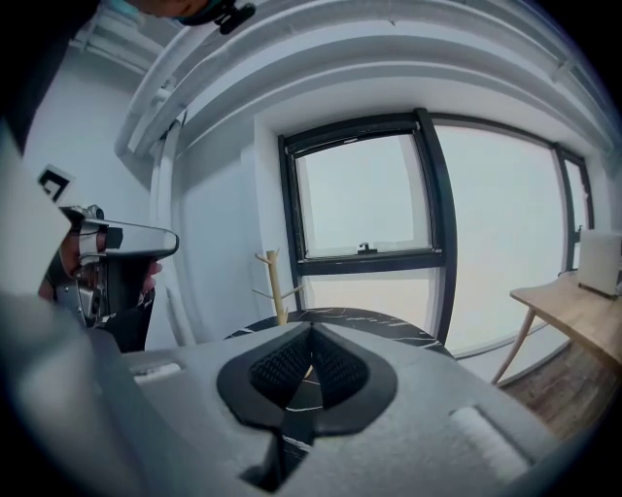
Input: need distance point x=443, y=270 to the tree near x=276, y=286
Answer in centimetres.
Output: 87.9
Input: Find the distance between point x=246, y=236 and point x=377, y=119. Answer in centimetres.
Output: 104.0
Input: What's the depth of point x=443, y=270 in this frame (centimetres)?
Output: 65.5
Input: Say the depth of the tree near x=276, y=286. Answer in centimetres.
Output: 35.6
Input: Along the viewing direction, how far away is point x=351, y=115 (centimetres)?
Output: 70.7
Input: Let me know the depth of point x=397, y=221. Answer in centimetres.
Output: 80.9
